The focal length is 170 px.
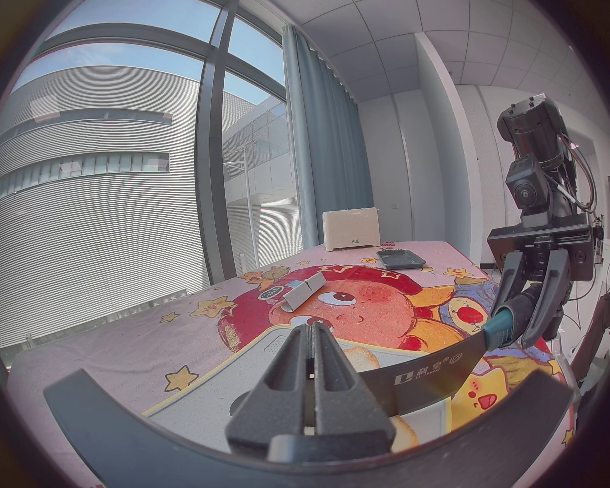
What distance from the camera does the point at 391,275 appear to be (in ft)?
1.10

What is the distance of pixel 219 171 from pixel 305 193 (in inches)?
22.11

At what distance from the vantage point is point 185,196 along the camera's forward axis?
26.02 inches

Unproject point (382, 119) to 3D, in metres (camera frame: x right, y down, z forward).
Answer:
(1.454, -2.293, 2.457)

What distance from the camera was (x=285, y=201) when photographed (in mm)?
1201

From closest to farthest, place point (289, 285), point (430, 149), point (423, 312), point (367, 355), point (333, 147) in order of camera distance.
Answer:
point (367, 355) < point (423, 312) < point (289, 285) < point (333, 147) < point (430, 149)

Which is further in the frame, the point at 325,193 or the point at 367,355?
the point at 325,193

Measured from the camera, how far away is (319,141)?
3.496ft

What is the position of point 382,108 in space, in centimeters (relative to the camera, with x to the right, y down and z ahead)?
(148.0, -251.4, 237.8)

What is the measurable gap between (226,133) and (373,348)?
1.12m

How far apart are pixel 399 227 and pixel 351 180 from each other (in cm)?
149.1

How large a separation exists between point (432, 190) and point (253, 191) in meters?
2.91

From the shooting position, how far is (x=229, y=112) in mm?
788

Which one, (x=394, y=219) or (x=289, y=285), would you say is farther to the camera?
(x=394, y=219)

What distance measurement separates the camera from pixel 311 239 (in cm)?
111.8

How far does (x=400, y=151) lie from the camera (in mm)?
2456

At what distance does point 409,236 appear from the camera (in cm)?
271.4

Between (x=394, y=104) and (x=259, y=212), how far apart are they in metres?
3.29

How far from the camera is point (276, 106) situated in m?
1.10

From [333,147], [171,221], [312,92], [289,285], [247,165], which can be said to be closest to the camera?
[289,285]

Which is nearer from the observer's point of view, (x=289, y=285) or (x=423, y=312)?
(x=423, y=312)

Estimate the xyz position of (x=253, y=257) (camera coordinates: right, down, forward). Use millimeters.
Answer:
(-305, 84, 983)

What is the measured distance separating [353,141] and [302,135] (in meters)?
1.55
